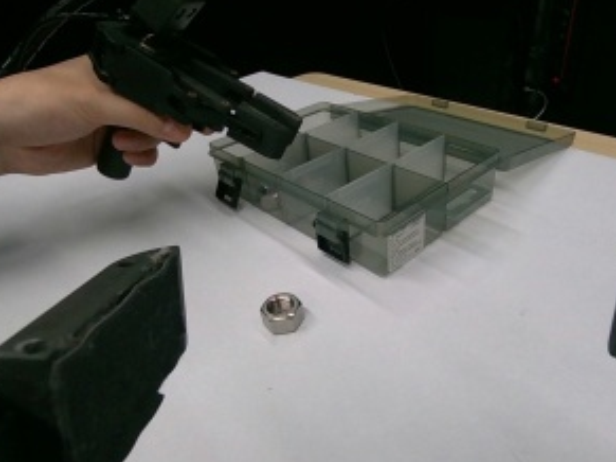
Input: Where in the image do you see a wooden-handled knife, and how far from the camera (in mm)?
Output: No wooden-handled knife visible
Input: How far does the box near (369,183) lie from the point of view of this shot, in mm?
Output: 315 mm
